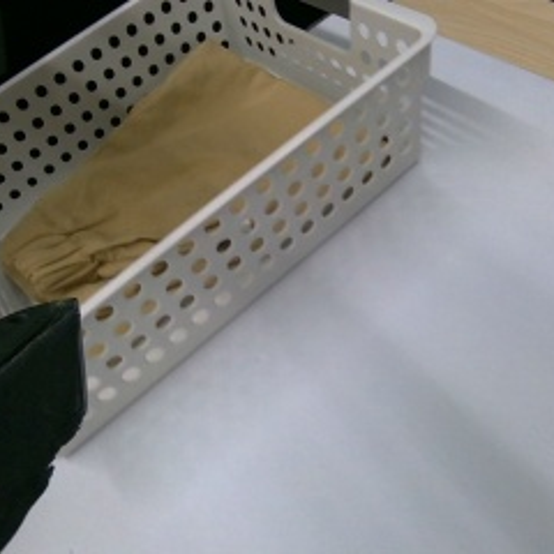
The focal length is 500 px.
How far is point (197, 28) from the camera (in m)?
0.37
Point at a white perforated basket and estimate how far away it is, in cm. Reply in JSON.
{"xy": [275, 195], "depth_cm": 23.5}
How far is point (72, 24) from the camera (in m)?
0.40
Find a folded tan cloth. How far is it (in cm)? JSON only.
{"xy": [171, 162], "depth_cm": 33.0}
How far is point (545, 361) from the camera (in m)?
0.22
